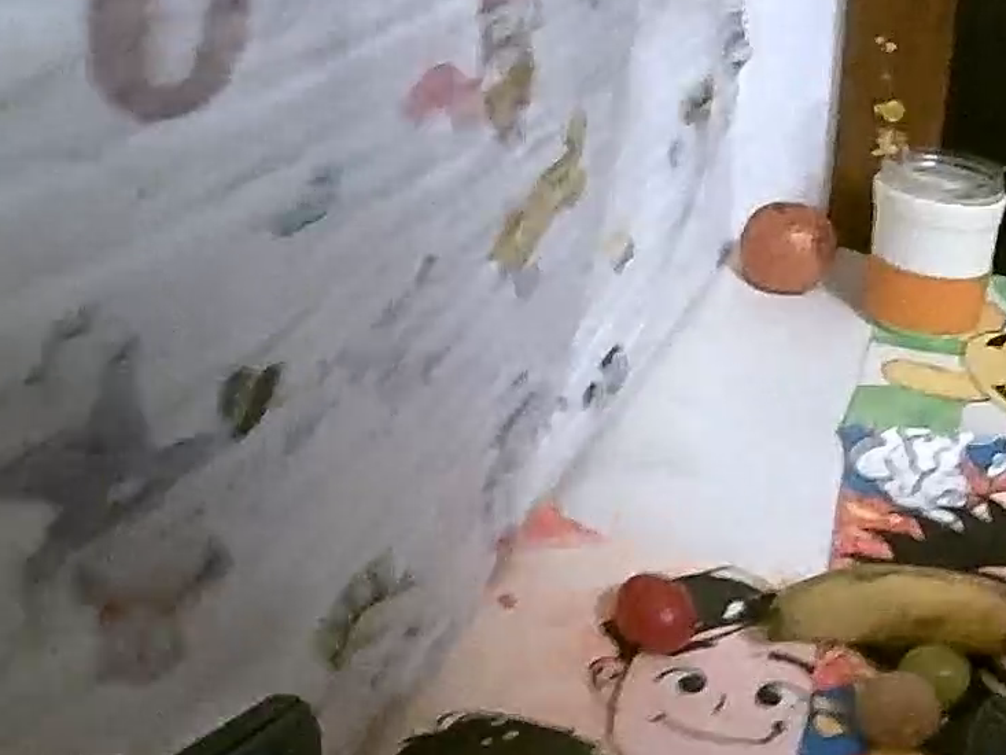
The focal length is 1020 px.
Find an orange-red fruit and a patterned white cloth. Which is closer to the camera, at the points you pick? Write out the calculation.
Orange-red fruit: at (789, 246), depth: about 66.0 cm
Patterned white cloth: at (155, 58), depth: about 14.6 cm
Depths: 14.6 < 66.0
Closer: patterned white cloth
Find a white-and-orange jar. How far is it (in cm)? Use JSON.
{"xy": [938, 243], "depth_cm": 60.3}
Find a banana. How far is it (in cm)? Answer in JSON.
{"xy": [910, 607], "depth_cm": 36.8}
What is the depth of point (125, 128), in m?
0.145
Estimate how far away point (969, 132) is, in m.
0.868
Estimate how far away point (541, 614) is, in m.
0.384
